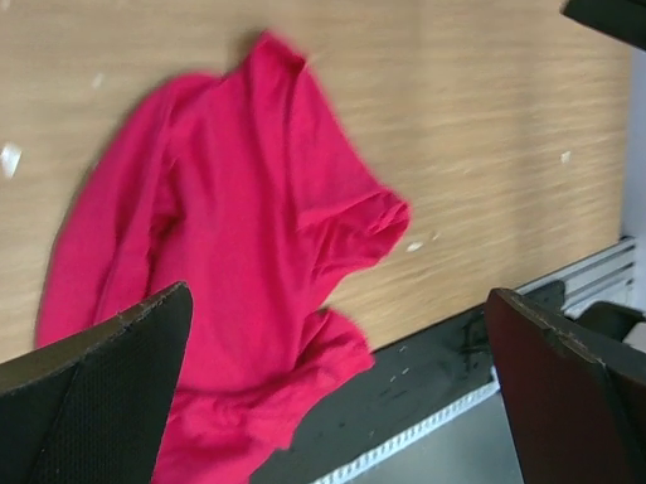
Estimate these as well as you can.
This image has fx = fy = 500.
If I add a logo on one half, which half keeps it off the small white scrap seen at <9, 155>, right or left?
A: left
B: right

B

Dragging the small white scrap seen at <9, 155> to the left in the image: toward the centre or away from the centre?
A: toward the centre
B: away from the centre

B

